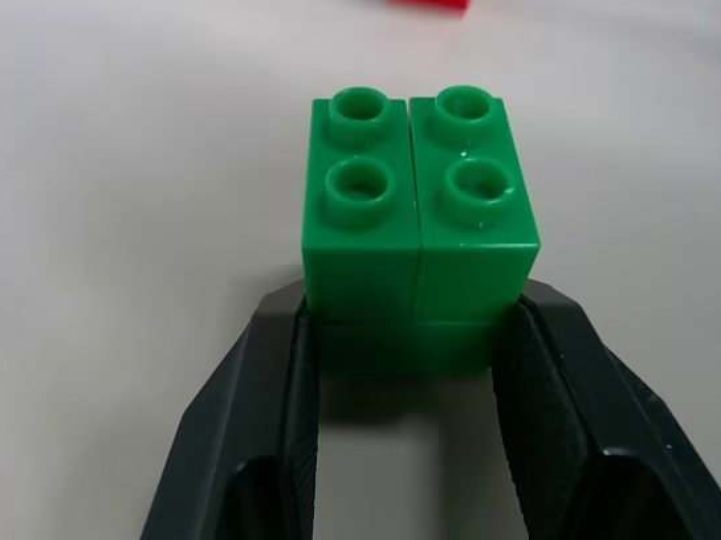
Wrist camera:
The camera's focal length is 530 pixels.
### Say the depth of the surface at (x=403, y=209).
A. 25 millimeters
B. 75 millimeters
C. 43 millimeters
B.

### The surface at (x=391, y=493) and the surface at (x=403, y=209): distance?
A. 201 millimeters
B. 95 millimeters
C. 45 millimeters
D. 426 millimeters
C.

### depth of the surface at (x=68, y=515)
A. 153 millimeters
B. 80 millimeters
B.

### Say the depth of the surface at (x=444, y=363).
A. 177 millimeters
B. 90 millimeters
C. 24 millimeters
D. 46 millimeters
B.

